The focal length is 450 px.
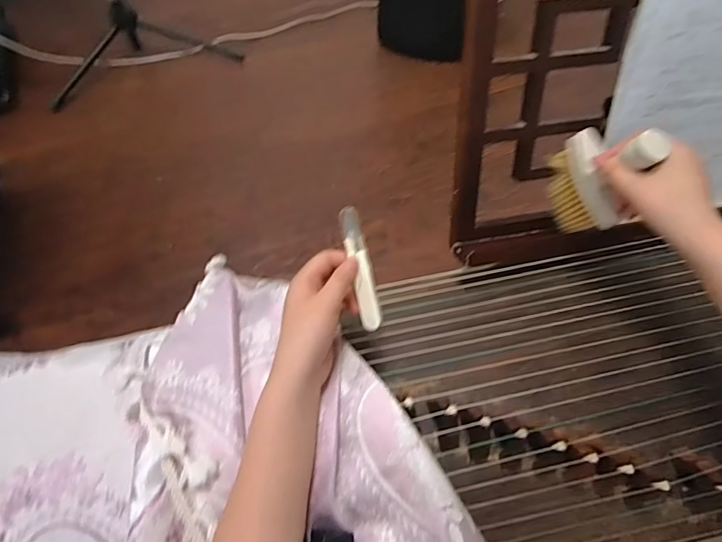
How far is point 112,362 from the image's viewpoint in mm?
419

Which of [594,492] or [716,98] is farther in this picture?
[716,98]

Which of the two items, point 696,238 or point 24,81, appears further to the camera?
point 24,81

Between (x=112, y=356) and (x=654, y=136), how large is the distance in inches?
20.74

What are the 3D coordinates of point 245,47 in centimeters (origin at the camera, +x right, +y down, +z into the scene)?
(-32.7, -62.9, 126.1)

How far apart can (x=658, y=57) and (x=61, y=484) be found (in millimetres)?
679

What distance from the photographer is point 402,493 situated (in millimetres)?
367

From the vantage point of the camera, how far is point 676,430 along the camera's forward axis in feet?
1.376

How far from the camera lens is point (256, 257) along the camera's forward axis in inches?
36.21

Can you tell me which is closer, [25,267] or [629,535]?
[629,535]

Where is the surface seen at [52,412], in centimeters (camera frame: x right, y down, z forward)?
(-28.2, 12.9, 41.0)

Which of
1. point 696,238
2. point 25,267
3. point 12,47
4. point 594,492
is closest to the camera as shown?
point 696,238

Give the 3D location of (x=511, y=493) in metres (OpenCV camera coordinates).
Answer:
(0.133, 0.197, 0.397)

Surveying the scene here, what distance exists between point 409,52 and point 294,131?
17.29 inches

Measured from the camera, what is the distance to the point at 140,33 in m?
1.253

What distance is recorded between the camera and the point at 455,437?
1.382 ft

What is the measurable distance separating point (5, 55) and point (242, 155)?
0.716m

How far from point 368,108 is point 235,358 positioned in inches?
36.03

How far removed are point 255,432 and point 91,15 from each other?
69.29 inches

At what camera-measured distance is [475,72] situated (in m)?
0.423

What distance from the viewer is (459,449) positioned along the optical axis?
1.376 feet

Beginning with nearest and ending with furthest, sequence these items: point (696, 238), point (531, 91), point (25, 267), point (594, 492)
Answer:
point (696, 238) → point (594, 492) → point (531, 91) → point (25, 267)

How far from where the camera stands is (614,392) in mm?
442
